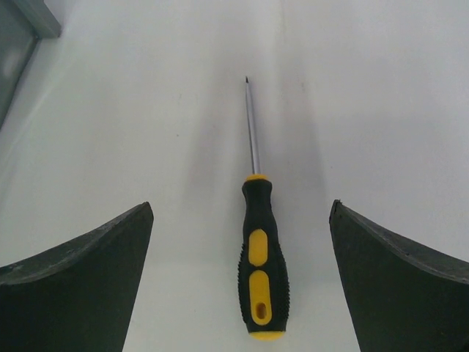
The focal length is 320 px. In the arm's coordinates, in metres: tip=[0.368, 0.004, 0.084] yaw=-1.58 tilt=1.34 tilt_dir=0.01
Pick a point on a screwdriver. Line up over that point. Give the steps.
Screwdriver: pixel (263, 276)
Spot straight below the gripper: (249, 238)
Error right in the image ≈ 0.008 m
Error up in the image ≈ -0.024 m
Image right, in the arm's axes = (cos(yaw), sin(yaw)) = (cos(-1.58), sin(-1.58)) = (-0.009, -1.000)
Image up, in the arm's axes = (-sin(yaw), cos(yaw)) = (1.000, -0.009)
Move = error right × image right + error up × image up = 0.008 × (-0.009, -1.000) + (-0.024) × (1.000, -0.009) = (-0.024, -0.008) m
Target = tip + move = (0.368, 0.004) + (-0.024, -0.008) = (0.344, -0.004) m
Distance to move = √((-0.024)² + (-0.008)²) = 0.025 m
Lined up before the move (within 0.02 m)? 0.025 ≥ 0.02, so no
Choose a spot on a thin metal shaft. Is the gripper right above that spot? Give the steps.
Thin metal shaft: pixel (248, 92)
Spot straight below the gripper: (249, 238)
Error right in the image ≈ -0.001 m
Error up in the image ≈ 0.130 m
Image right, in the arm's axes = (cos(yaw), sin(yaw)) = (cos(-1.58), sin(-1.58)) = (-0.009, -1.000)
Image up, in the arm's axes = (-sin(yaw), cos(yaw)) = (1.000, -0.009)
Move = error right × image right + error up × image up = -0.001 × (-0.009, -1.000) + 0.130 × (1.000, -0.009) = (0.130, 0.000) m
Target = tip + move = (0.368, 0.004) + (0.130, 0.000) = (0.498, 0.004) m
Distance to move = √(0.130² + 0.000²) = 0.130 m
Lined up (within 0.02 m)? 0.130 ≥ 0.02, so no
